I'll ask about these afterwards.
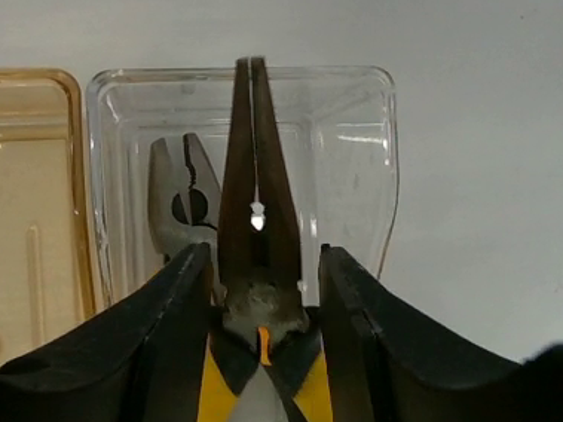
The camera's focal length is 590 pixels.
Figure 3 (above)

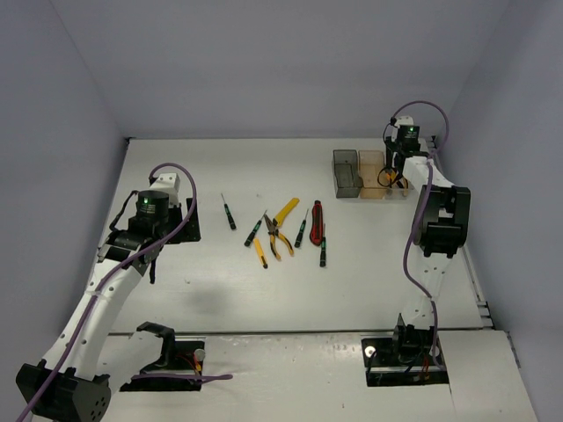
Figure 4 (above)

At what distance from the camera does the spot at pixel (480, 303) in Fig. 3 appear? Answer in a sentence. Judging by eye, the spot at pixel (480, 303) in Fig. 3 is 23.8 cm from the camera.
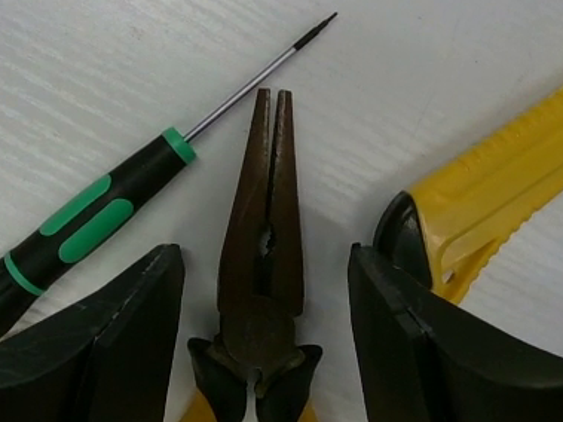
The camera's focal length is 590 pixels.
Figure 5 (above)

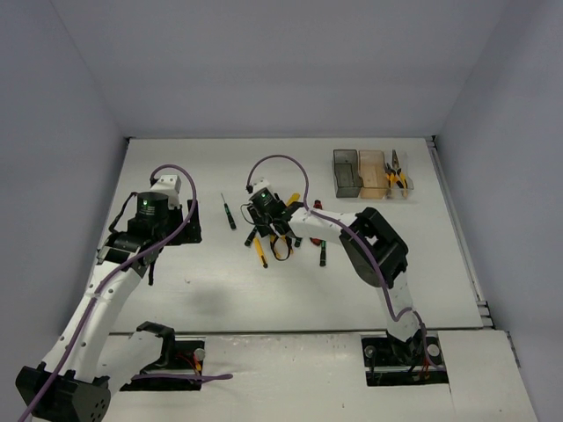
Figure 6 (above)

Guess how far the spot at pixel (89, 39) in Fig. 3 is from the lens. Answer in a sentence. The spot at pixel (89, 39) in Fig. 3 is at a depth of 19.9 cm.
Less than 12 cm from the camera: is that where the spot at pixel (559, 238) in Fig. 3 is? nope
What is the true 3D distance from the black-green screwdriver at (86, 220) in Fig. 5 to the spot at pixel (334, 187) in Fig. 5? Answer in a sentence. Measured point to point, the black-green screwdriver at (86, 220) in Fig. 5 and the spot at pixel (334, 187) in Fig. 5 are 6.2 cm apart.
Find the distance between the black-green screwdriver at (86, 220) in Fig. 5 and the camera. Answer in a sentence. Looking through the camera, the black-green screwdriver at (86, 220) in Fig. 5 is about 13.6 cm away.
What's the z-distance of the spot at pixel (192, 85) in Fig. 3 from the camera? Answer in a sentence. From where the picture was taken, the spot at pixel (192, 85) in Fig. 3 is about 20.7 cm away.
